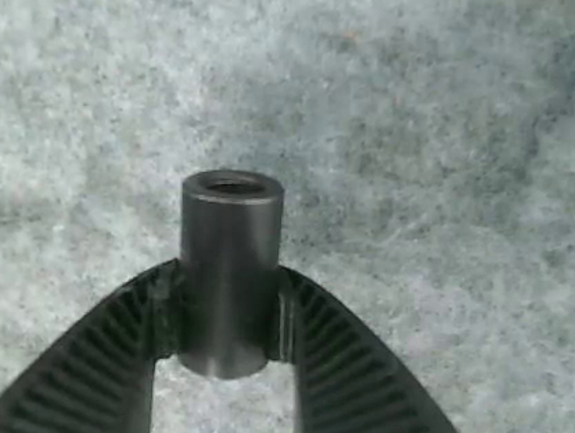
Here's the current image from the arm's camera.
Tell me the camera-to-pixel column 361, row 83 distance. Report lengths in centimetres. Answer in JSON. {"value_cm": 13.2}
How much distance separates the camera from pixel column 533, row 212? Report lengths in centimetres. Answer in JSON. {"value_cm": 13.8}
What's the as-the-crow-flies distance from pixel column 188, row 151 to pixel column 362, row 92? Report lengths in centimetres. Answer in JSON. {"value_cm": 4.0}
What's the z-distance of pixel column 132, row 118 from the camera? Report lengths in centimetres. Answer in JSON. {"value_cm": 13.4}
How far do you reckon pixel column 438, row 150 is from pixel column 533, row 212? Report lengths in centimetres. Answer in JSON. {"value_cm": 2.5}
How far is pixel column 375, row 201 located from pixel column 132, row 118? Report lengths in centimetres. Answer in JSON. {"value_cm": 5.7}
